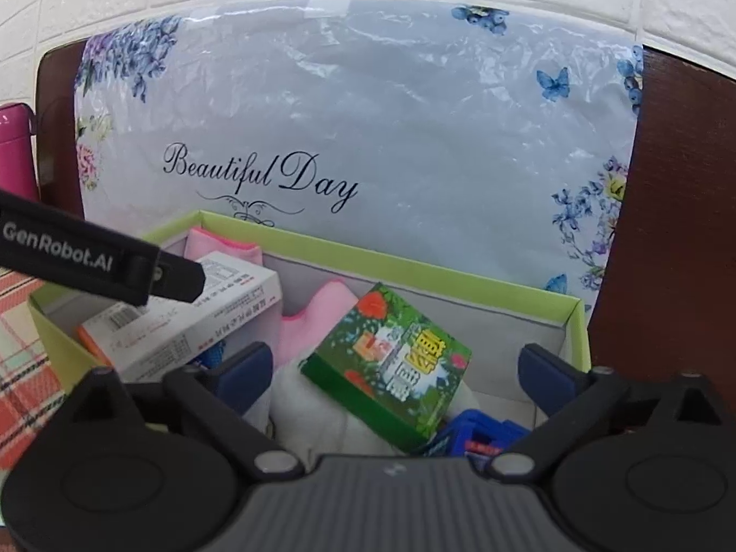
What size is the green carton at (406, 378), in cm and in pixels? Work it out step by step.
True size ≈ 6.1 cm
Endpoints: (337, 324), (447, 410)
Size in the image = √((447 - 337)² + (410 - 324)²) = 140 px
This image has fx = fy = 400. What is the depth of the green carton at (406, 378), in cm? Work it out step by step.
Distance = focal length × true size / size in the image = 400 × 6.1 / 140 = 17.4 cm
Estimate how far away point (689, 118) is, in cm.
17.2
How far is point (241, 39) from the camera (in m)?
0.24
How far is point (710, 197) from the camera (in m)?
0.18
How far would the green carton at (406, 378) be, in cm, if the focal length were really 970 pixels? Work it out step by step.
Distance = focal length × true size / size in the image = 970 × 6.1 / 140 = 42.3 cm
